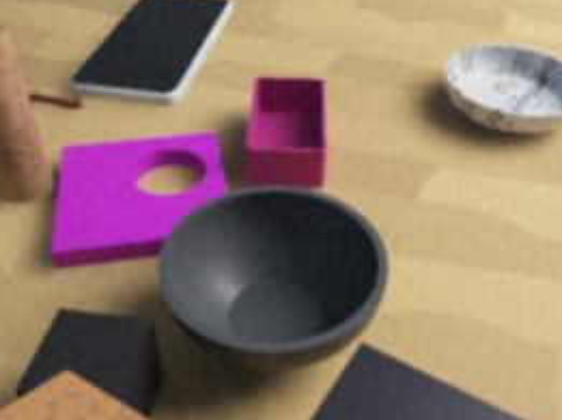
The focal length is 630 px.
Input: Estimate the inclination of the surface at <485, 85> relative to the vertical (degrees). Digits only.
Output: 88
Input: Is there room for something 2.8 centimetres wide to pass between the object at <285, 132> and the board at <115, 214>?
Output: no
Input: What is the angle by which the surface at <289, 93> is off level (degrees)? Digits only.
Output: 90
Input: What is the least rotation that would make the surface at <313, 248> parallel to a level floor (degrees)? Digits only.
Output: 51
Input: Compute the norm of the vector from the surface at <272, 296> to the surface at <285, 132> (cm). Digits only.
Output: 12.6
